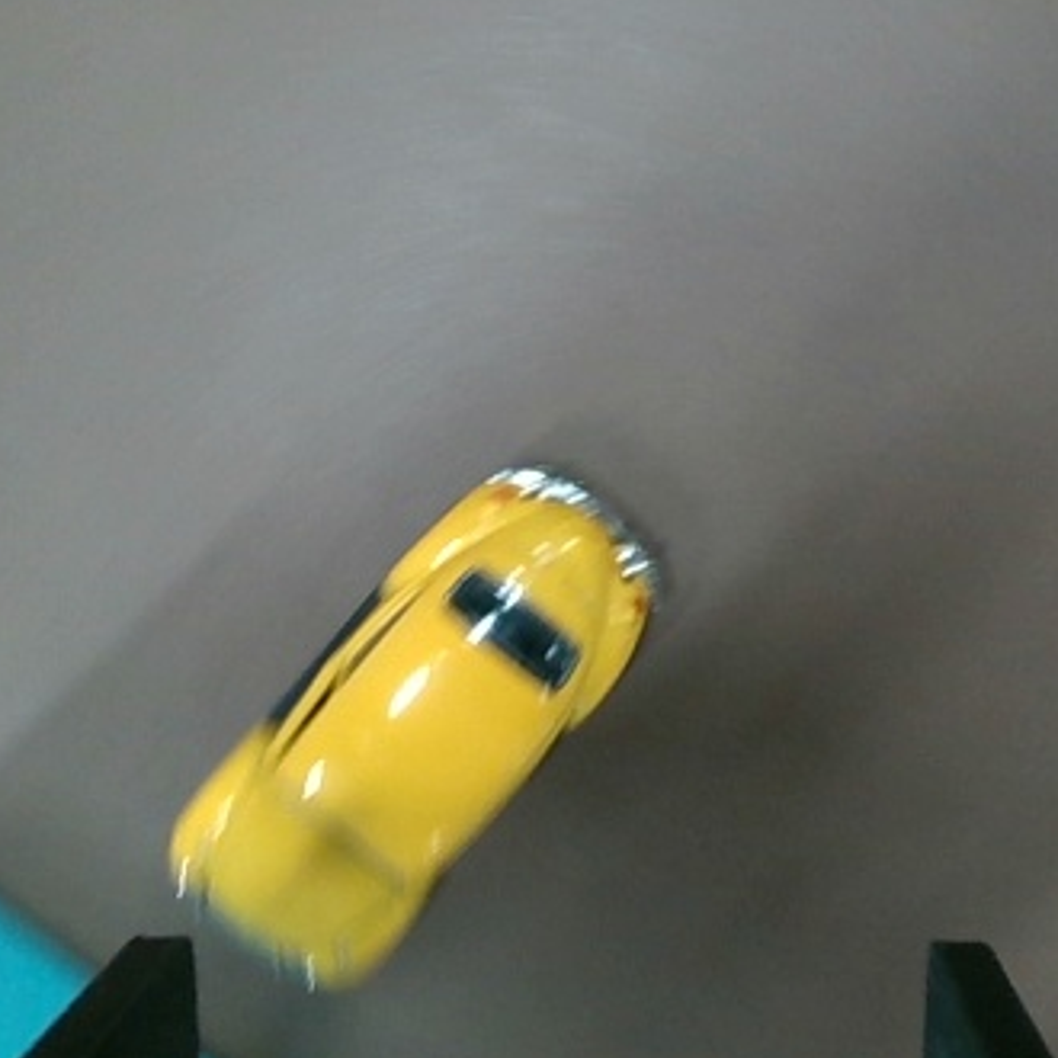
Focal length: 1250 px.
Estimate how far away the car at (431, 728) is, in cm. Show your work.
True span ≈ 3.9 cm
Edge pixels: (332, 645), (511, 796)
Apparent span = √((511 − 332)² + (796 − 645)²) = 234 px
Distance = focal length × true span / apparent span = 1250 × 3.9 / 234 = 20.8 cm
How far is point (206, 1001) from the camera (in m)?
0.25
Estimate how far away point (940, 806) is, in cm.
24.5
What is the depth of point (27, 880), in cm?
24.2
